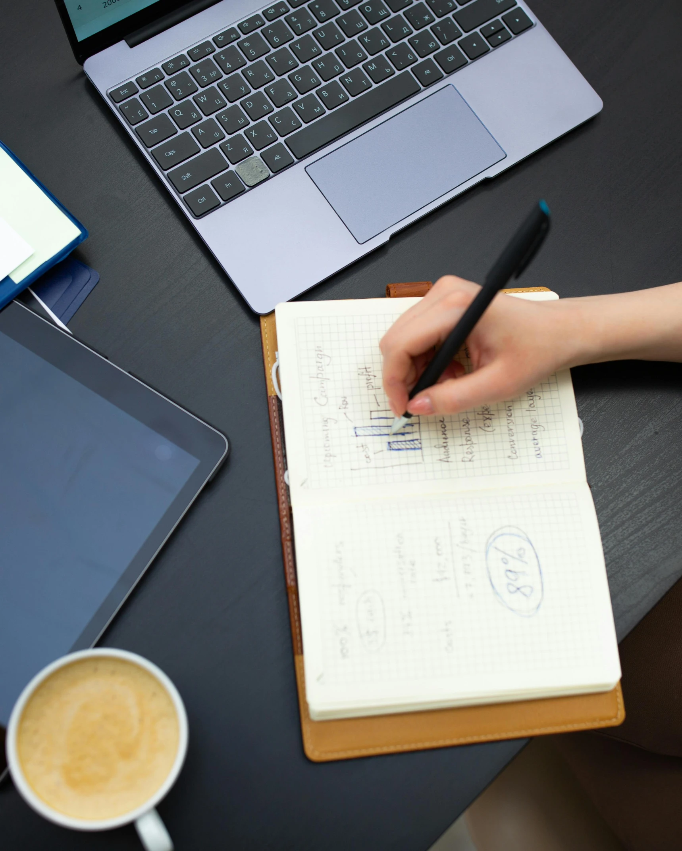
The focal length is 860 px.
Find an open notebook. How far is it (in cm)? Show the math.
Location: (436, 535)
Edges: (296, 304), (531, 695)
Apparent size = sqrt((531 - 296)^2 + (695 - 304)^2) = 456 px
Real size: about 28.4 cm
Distance from the camera = focal length * real size / apparent size = 860 * 28.4 / 456 = 53.6 cm
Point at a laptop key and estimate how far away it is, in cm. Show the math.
Location: (353, 115)
Edges: (289, 149), (427, 60)
Apparent size = sqrt((427 - 289)^2 + (149 - 60)^2) = 164 px
Real size: about 11.4 cm
Distance from the camera = focal length * real size / apparent size = 860 * 11.4 / 164 = 59.8 cm
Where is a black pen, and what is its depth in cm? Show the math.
Location: (484, 298)
Edges: (391, 432), (548, 208)
Apparent size = sqrt((548 - 391)^2 + (432 - 208)^2) = 274 px
Real size: about 15.0 cm
Distance from the camera = focal length * real size / apparent size = 860 * 15.0 / 274 = 47.1 cm
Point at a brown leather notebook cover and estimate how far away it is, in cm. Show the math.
Location: (431, 720)
Edges: (261, 318), (468, 744)
Apparent size = sqrt((468 - 261)^2 + (744 - 318)^2) = 474 px
Real size: about 28.6 cm
Distance from the camera = focal length * real size / apparent size = 860 * 28.6 / 474 = 51.9 cm
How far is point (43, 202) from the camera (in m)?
0.562
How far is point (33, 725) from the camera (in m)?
0.461
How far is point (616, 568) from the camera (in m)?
0.553
